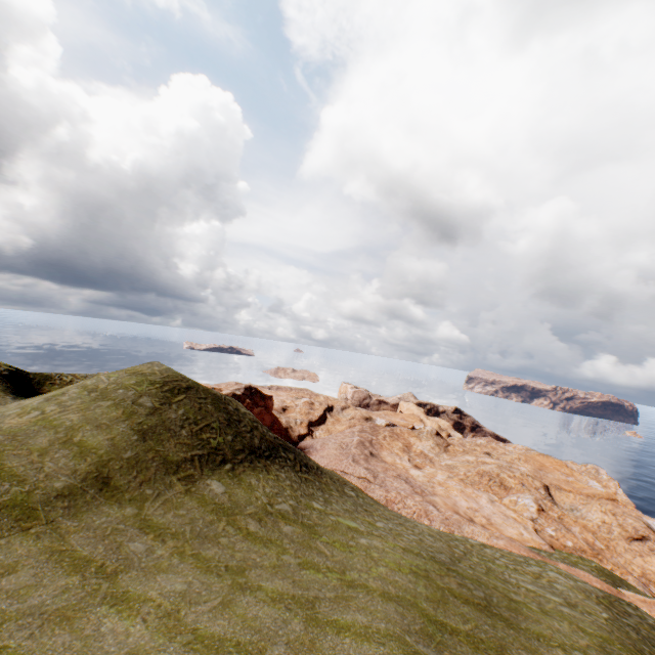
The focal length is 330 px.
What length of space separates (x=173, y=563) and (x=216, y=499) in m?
4.90

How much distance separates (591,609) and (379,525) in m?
11.5

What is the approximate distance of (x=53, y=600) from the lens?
31.2 ft

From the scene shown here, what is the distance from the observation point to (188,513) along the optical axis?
15.5m

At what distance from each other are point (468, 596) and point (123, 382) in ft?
76.9

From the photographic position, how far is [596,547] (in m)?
30.5

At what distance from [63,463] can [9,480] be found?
2015 mm

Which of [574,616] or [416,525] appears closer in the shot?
[574,616]

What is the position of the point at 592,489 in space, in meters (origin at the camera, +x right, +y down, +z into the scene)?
(35.92, 22.03, 44.47)

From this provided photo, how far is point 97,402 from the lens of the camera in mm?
20422

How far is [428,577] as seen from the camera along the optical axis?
1487 centimetres

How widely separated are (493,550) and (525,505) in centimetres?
1307

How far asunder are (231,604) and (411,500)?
77.6ft

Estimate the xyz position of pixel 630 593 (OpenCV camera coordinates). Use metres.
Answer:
(20.91, 18.30, 22.56)

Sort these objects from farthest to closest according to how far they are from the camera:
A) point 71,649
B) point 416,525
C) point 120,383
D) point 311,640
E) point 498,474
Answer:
point 498,474 → point 416,525 → point 120,383 → point 311,640 → point 71,649

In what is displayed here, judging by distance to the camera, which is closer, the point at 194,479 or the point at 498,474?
the point at 194,479

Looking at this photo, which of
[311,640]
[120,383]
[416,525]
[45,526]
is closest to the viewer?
[311,640]

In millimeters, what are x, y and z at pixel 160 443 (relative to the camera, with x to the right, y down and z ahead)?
(-9636, 6689, 18859)

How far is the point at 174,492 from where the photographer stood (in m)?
16.4

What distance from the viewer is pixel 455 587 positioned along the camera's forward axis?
1471cm

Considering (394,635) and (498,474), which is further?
(498,474)

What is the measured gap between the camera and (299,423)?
58.0 m

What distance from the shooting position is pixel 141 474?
1664 cm
